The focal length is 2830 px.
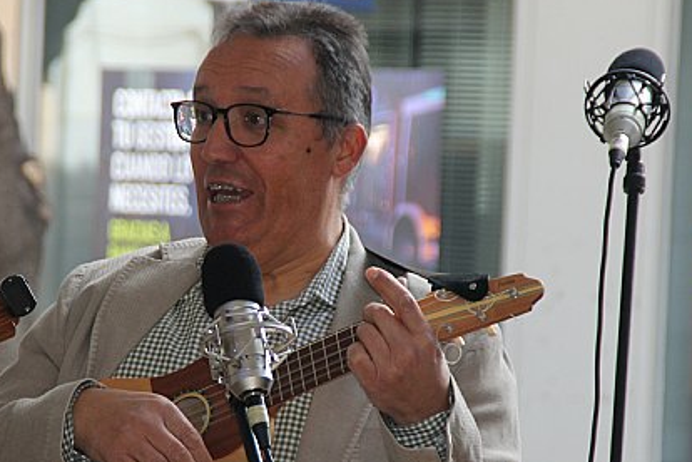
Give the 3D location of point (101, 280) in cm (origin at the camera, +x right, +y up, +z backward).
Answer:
(-45, -9, -514)

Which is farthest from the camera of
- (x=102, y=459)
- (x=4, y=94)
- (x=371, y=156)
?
(x=371, y=156)

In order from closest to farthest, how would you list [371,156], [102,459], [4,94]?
[102,459], [4,94], [371,156]

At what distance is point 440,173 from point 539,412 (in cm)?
112

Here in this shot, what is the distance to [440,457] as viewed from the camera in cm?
419

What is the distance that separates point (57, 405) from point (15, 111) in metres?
4.85

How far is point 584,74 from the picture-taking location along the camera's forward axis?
10.7 metres

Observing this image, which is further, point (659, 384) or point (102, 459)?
point (659, 384)

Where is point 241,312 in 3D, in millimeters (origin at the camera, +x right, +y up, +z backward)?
(-123, -95, -3327)

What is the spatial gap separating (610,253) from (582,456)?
0.79 metres

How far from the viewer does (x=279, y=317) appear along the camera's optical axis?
4.90m

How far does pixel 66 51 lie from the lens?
38.8 feet

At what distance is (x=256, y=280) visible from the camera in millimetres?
3444

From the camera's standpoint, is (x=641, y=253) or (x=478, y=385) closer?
(x=478, y=385)

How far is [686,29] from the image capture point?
35.6ft

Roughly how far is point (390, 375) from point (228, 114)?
1.00 metres

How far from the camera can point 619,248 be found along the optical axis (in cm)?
1048

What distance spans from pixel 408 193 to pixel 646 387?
124 cm

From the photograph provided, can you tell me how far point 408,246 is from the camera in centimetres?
1122

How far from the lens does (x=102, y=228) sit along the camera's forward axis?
11601 millimetres

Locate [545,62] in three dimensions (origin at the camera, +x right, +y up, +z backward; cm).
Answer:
(77, 65, -1094)

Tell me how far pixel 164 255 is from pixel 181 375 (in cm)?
53

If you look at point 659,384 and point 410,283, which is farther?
point 659,384
